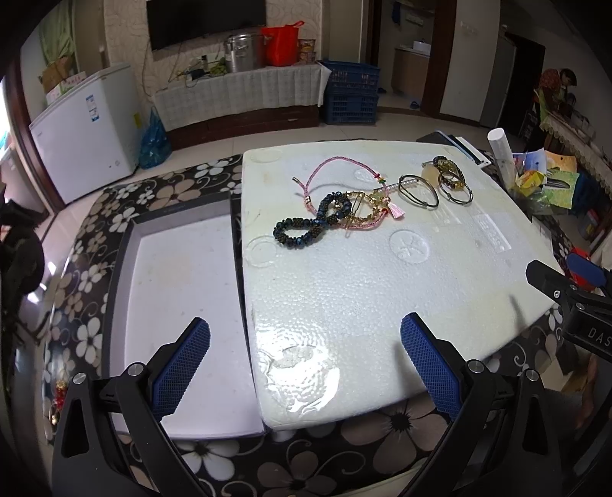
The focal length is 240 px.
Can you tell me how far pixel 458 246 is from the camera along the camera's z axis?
0.173 metres

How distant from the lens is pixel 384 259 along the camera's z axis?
165 mm

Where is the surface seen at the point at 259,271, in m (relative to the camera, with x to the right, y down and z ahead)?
(-0.032, 0.013, 0.160)

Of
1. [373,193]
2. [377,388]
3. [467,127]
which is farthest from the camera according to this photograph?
[467,127]

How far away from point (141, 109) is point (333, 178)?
2.016 m

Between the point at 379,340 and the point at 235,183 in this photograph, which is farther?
the point at 235,183

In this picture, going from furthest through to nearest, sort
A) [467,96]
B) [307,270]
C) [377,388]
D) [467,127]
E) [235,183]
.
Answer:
[467,127] → [467,96] → [235,183] → [307,270] → [377,388]

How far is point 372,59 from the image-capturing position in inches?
88.06

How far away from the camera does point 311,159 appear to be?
252mm

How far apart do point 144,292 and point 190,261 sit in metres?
0.076

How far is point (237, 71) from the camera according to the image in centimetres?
116.4

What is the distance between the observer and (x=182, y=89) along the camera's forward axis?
1086 millimetres

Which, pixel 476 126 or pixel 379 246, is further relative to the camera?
pixel 476 126

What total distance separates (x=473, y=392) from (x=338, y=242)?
0.138m

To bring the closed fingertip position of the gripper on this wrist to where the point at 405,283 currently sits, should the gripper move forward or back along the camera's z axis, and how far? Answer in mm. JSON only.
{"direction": "forward", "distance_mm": 23}

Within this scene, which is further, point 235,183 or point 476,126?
point 476,126

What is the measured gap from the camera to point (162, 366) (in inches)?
2.60

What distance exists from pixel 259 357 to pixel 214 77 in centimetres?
163.5

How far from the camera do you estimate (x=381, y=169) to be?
24.2cm

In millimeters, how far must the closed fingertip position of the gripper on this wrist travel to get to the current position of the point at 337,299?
26

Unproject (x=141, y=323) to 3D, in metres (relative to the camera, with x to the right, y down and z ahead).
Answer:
(-0.196, 0.084, 0.221)

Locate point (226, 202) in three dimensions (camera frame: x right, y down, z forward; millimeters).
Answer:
(-113, -72, 316)

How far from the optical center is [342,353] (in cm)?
12.6

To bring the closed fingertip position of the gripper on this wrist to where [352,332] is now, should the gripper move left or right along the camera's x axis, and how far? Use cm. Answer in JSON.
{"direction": "right", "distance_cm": 2.8}

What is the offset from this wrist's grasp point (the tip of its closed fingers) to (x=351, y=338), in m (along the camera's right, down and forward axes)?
(0.027, 0.015, 0.001)

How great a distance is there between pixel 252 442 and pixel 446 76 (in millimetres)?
2914

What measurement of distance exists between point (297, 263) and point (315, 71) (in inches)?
62.28
